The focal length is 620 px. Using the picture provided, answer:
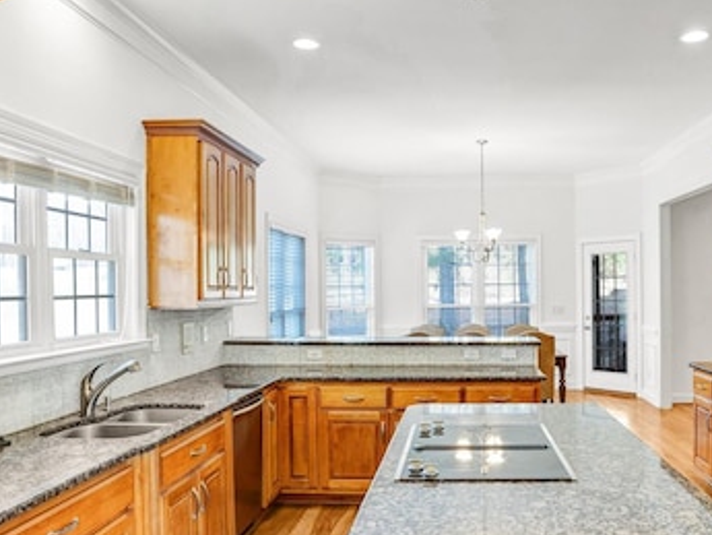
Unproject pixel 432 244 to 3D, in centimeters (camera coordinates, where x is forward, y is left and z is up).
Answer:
(817, -104, 30)

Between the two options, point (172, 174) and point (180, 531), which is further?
point (172, 174)

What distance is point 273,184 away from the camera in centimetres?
605

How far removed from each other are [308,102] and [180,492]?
332 cm

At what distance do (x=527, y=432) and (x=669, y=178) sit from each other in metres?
5.12

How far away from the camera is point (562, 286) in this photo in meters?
7.93

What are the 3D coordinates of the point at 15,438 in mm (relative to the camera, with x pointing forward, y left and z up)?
(2518, 1254, -646)

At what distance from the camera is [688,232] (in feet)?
22.9

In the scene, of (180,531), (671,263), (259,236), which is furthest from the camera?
(671,263)

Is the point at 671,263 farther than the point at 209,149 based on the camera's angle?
Yes

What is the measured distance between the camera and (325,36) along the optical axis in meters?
3.73

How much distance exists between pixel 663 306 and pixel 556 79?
11.6 ft

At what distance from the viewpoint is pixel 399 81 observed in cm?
451

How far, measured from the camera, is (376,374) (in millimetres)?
4204

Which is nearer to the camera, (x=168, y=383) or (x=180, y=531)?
(x=180, y=531)

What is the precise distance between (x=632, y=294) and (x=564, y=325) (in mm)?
998

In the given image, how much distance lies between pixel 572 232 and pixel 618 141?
6.58 ft

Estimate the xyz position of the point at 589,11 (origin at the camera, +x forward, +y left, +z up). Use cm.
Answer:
(322, -125, 136)

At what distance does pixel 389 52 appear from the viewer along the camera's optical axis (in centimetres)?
396

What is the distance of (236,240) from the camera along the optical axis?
4.22m

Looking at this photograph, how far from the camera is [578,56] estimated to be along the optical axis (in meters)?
3.88

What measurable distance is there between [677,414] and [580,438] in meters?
5.12

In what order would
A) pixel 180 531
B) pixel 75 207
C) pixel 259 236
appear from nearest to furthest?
1. pixel 180 531
2. pixel 75 207
3. pixel 259 236
